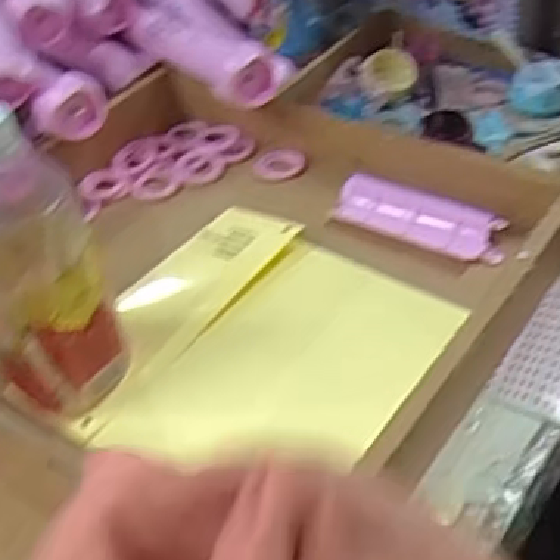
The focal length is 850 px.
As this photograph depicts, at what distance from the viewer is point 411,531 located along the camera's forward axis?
237 millimetres

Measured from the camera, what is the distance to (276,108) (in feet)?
2.233

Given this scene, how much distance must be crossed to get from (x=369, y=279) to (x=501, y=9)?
295 millimetres

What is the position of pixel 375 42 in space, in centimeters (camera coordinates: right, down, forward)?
(8.6, -21.5, 75.8)

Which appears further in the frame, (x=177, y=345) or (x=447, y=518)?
(x=177, y=345)

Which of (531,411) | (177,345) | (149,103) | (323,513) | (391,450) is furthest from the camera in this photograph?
(149,103)

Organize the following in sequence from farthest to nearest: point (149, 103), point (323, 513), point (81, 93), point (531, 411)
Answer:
point (149, 103) > point (81, 93) > point (531, 411) > point (323, 513)

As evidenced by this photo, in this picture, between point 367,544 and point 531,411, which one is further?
point 531,411

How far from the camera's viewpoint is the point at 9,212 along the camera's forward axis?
1.405 ft

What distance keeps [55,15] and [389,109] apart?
0.285 m

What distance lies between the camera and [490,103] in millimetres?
737

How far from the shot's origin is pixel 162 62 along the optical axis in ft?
2.354

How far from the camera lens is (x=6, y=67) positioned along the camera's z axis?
613 millimetres

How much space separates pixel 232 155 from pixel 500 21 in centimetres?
25.9

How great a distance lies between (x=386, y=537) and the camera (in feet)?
0.762

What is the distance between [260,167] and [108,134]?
160mm

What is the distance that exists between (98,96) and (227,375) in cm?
26.2

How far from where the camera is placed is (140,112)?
742 mm

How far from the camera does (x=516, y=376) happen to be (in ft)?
1.656

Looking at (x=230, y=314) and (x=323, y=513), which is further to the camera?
(x=230, y=314)

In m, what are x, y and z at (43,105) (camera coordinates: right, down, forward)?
(-0.180, -0.133, 0.646)

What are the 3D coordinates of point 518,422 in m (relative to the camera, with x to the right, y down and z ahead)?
(0.134, 0.079, 0.482)

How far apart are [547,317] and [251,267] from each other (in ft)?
0.648
